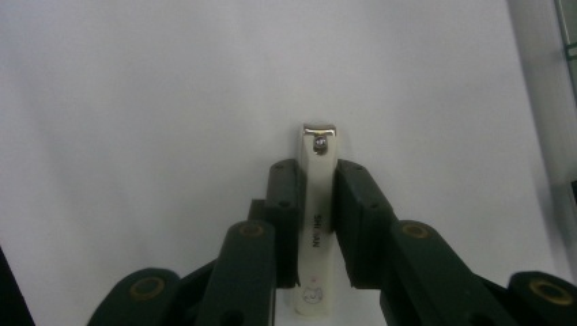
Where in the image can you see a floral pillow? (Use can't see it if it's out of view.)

can't see it

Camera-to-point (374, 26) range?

Point (374, 26) appears at a camera distance of 10.6 cm.

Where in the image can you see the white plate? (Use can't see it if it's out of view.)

can't see it

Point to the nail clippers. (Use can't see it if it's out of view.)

(317, 224)

